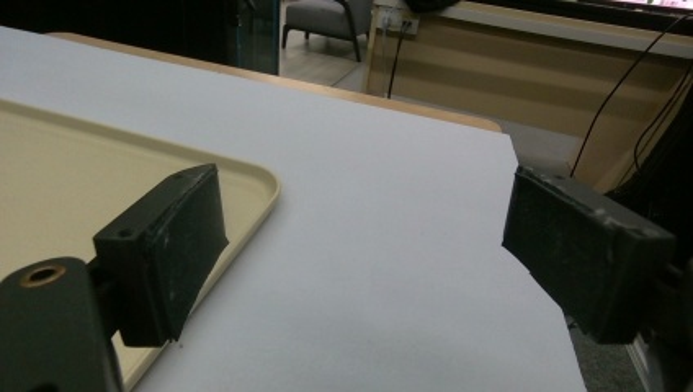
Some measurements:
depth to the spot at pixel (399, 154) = 35.7 centimetres.
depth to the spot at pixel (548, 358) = 18.3 centimetres.
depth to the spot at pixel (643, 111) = 138.9 centimetres.
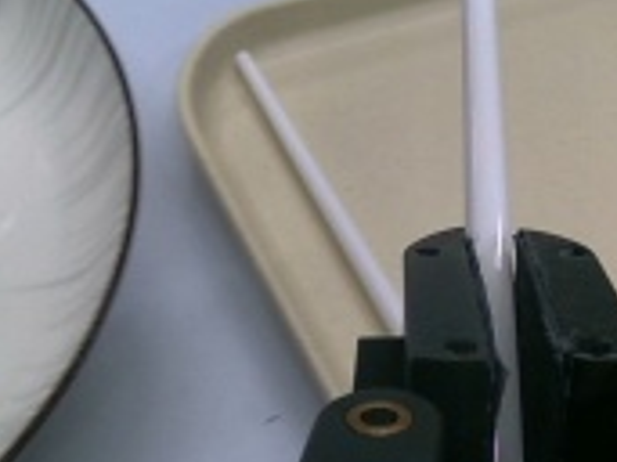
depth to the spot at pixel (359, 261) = 17.5 centimetres.
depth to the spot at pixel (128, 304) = 17.2 centimetres.
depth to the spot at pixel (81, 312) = 14.7 centimetres.
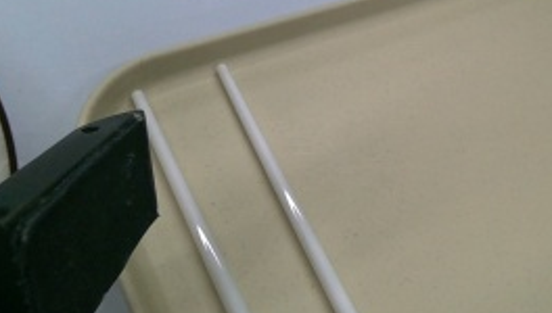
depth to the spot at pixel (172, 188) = 14.7 centimetres.
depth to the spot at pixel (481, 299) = 15.0 centimetres.
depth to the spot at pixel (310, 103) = 17.1 centimetres.
